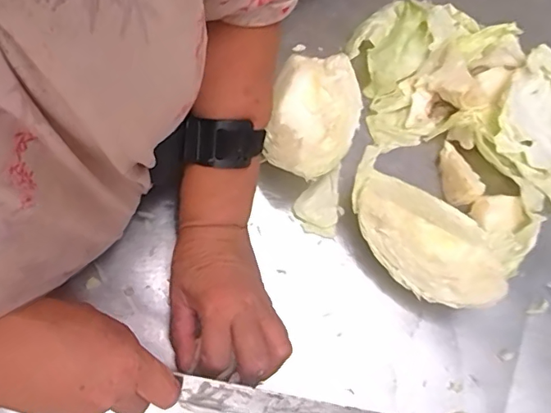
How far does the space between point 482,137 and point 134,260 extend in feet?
1.085

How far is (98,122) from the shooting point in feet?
0.707

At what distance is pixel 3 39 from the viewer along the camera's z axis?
0.159 meters

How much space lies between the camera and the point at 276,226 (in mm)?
460

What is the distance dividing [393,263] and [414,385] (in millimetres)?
99

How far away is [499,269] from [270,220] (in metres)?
0.185

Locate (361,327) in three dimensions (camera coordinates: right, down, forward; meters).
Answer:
(0.069, 0.101, 0.443)

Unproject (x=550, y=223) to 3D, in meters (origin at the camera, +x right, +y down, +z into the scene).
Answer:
(0.246, 0.014, 0.502)

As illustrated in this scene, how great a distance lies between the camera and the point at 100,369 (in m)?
0.287

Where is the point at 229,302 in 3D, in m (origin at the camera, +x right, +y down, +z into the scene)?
(-0.035, 0.070, 0.367)

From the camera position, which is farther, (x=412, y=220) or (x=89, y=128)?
(x=412, y=220)

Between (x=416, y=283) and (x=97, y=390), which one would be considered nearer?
(x=97, y=390)

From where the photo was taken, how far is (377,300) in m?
0.452

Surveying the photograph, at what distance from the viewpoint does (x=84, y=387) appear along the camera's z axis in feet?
0.938

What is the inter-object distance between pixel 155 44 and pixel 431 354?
35.0 cm

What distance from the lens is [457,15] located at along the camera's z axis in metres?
0.553

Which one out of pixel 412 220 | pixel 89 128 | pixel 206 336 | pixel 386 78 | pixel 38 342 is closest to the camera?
pixel 89 128

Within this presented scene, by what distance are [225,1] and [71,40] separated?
0.153m

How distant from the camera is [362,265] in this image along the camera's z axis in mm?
462

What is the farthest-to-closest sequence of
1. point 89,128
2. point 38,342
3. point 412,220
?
point 412,220 > point 38,342 > point 89,128

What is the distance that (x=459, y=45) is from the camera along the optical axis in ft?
1.732

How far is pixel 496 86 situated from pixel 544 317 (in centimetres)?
20.8

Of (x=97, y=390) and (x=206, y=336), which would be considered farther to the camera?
(x=206, y=336)
